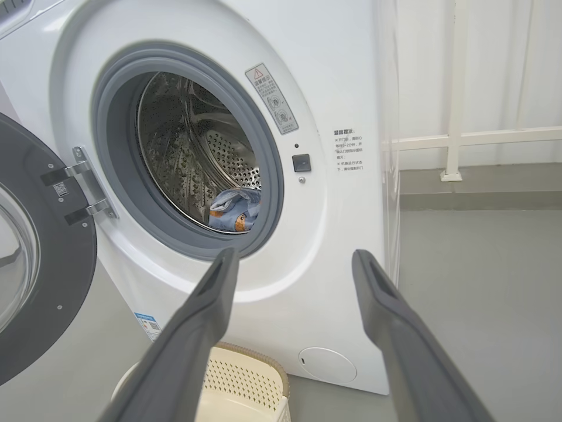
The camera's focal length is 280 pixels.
In the real world, how wide is the printed notice seen at (348, 139)?
(A) 11 mm (B) 32 mm (C) 19 mm (D) 7 mm

B

how long is the printed notice seen at (348, 139) actually, not in the image
(A) 46 mm (B) 65 mm

A

